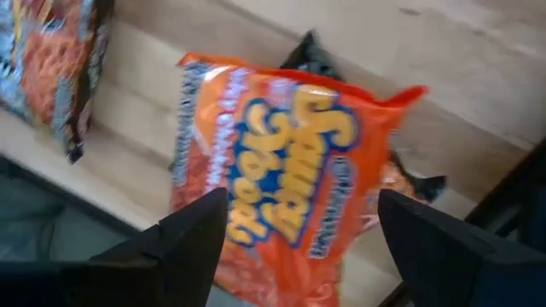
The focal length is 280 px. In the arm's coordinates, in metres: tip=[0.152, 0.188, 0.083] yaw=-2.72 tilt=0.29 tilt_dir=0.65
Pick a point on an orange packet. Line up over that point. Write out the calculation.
Orange packet: at (286, 192)
Where the gripper would land: (311, 180)
Gap right in the picture ≈ -0.011 m
Gap up in the picture ≈ -0.008 m
Picture right, in the arm's axes = (cos(yaw), sin(yaw)) = (cos(-2.72), sin(-2.72)) = (-0.912, -0.409)
Picture up, in the arm's axes = (-sin(yaw), cos(yaw)) = (0.409, -0.912)
Move = gap right × picture right + gap up × picture up = -0.011 × (-0.912, -0.409) + (-0.008) × (0.409, -0.912) = (0.007, 0.012) m
Target = tip + move = (0.152, 0.188) + (0.007, 0.012) = (0.159, 0.200) m
Distance to move = √(0.007² + 0.012²) = 0.014 m
Lined up already (within 0.02 m)? 0.014 < 0.02, so yes
